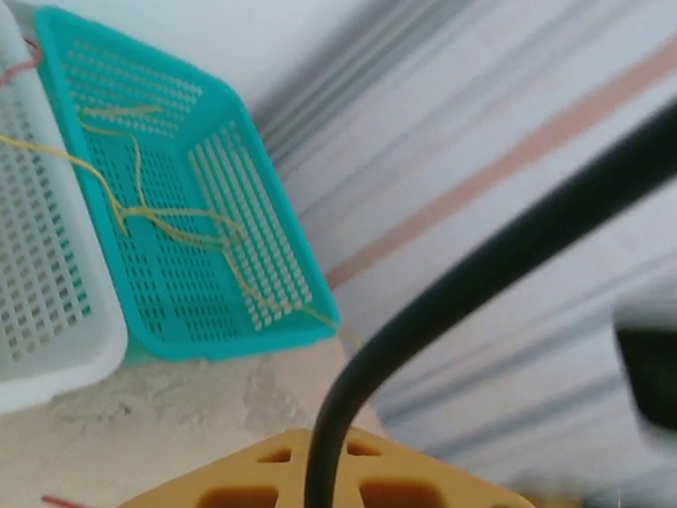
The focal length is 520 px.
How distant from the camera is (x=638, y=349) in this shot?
15.9 centimetres

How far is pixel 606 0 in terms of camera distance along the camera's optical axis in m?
0.65

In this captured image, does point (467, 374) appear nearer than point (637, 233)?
No

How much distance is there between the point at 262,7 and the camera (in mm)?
684

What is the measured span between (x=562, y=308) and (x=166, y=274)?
1.579ft

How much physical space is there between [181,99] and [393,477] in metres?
0.62

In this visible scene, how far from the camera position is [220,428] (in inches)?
19.46

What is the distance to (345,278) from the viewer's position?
81.8 cm

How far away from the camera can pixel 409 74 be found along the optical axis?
764 mm

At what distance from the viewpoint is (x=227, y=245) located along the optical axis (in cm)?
61.8

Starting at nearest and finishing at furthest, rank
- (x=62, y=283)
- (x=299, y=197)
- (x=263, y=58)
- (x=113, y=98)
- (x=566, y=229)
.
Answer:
(x=566, y=229) → (x=62, y=283) → (x=113, y=98) → (x=263, y=58) → (x=299, y=197)

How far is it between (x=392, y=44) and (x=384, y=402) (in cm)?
52.9

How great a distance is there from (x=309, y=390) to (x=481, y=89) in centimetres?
45.9

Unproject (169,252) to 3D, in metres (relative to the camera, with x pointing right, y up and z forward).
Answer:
(-0.184, 0.001, 0.559)

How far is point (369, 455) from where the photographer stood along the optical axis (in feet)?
0.26

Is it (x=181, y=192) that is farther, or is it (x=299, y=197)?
(x=299, y=197)

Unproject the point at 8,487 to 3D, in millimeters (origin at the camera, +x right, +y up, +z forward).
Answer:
(-218, -154, 329)
